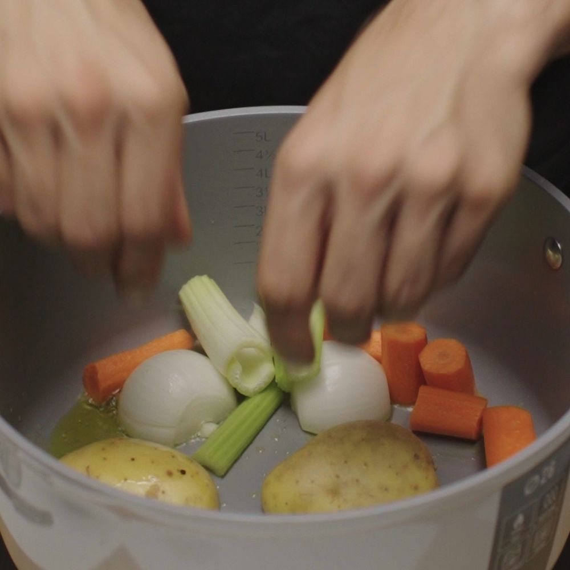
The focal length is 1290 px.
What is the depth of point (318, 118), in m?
0.498
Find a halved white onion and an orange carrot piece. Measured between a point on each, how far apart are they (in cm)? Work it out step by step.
Halved white onion: at (173, 398), depth ~ 65.2 cm
Orange carrot piece: at (126, 363), depth ~ 68.5 cm
Gap in the image plane ~ 3.2 cm
Depth gap = 68.5 - 65.2 = 3.3 cm
Straight-line distance = sqrt(gap in the image plane**2 + depth gap**2) = sqrt(3.2**2 + 3.3**2) = 4.6 cm
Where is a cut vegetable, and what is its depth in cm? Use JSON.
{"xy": [227, 337], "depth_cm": 67.3}
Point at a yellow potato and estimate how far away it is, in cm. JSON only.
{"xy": [350, 470], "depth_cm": 59.2}
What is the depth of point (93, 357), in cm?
70.0
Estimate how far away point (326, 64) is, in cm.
69.7
